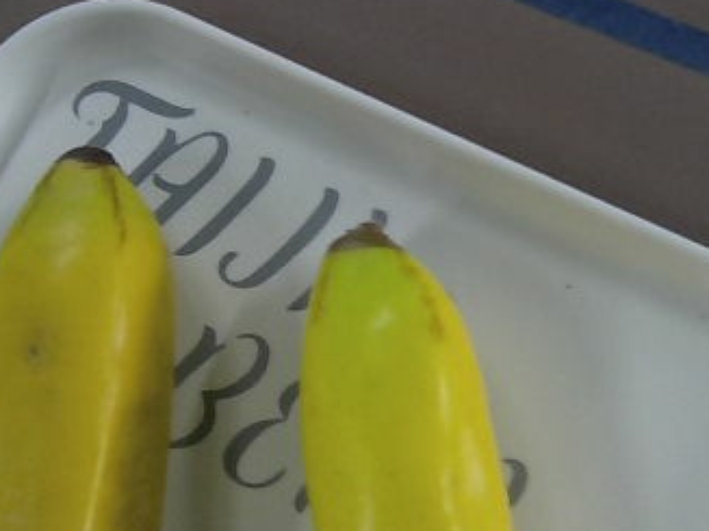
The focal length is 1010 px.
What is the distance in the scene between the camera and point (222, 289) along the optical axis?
224mm

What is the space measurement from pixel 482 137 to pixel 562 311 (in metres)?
0.043

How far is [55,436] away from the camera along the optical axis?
18.5 centimetres

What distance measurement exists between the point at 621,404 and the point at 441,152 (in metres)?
0.065

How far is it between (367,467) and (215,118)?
0.302 ft

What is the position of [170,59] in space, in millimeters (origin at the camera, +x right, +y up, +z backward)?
(-42, 47, -231)

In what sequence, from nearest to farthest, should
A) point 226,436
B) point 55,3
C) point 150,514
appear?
point 150,514 → point 226,436 → point 55,3

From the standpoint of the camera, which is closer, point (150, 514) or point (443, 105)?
point (150, 514)

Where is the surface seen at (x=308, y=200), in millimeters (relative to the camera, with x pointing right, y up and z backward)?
(-10, 15, -225)

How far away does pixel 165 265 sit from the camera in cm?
20.5

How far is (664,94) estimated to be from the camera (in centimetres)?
22.2

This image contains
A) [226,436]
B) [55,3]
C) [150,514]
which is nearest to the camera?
[150,514]

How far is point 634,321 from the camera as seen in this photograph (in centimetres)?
21.2

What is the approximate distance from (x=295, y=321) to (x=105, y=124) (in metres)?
0.064

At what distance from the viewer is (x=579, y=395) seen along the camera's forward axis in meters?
0.211

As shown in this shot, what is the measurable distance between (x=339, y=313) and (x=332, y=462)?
0.027m

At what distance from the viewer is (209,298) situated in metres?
0.224

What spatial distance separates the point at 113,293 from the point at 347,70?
77 millimetres

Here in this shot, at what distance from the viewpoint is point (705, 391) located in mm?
208

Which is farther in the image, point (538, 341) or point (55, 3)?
point (55, 3)

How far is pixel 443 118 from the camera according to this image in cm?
22.7

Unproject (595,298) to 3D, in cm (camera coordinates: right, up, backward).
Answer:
(5.1, -0.7, -21.4)

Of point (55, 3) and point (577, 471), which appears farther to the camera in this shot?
point (55, 3)
